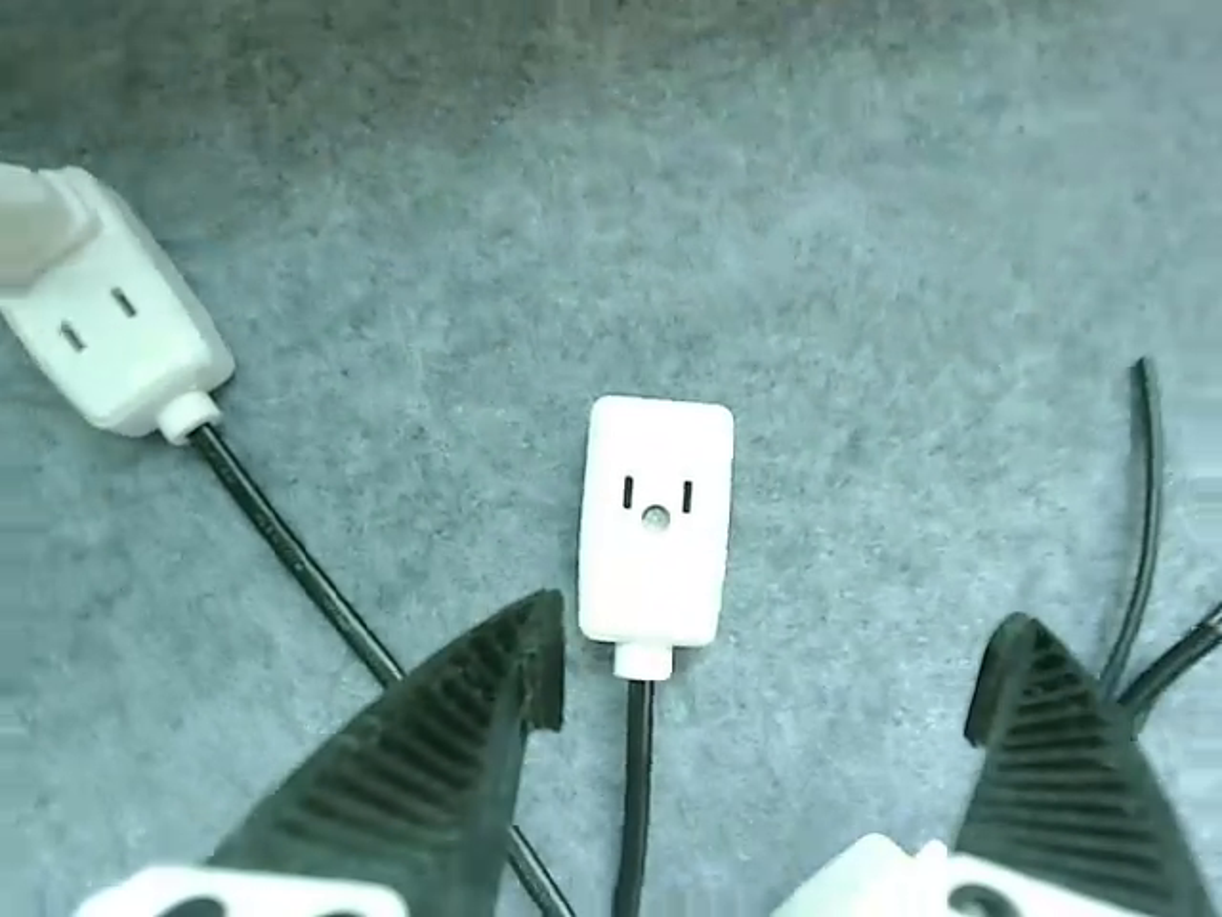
Q1. What's the minimum gripper opening that fits around the white plug located at (659, 459) (mm)?
A1. 30 millimeters

Q2. How long is the white plug located at (659, 459) in reality (mm)?
A2. 57 millimeters

Q3. What depth does the camera see the white plug located at (659, 459) at (mm)?
A3. 176 millimeters

